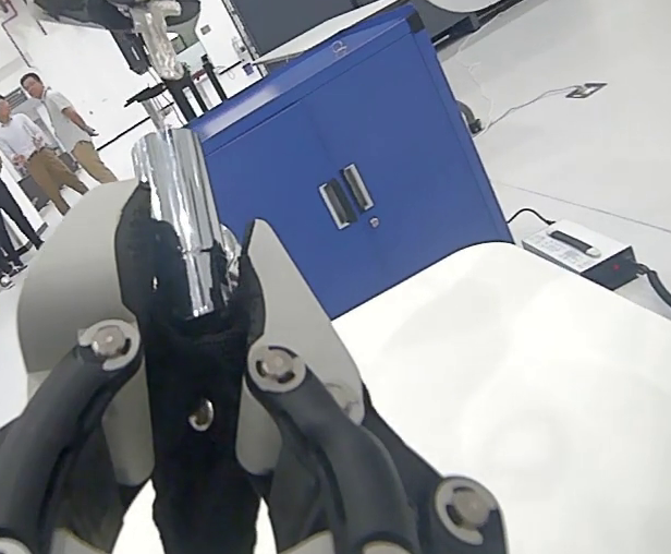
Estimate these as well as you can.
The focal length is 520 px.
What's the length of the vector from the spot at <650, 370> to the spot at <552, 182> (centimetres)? Just about 180.6 centimetres.
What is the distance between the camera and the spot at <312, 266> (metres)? Looks like 1.225 metres.
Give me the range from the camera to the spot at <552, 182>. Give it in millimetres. Estimated at 2096 millimetres.
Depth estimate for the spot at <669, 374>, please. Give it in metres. It's 0.418 metres away.
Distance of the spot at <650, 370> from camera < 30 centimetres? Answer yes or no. no
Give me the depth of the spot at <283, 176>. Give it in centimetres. It's 112.7 centimetres away.
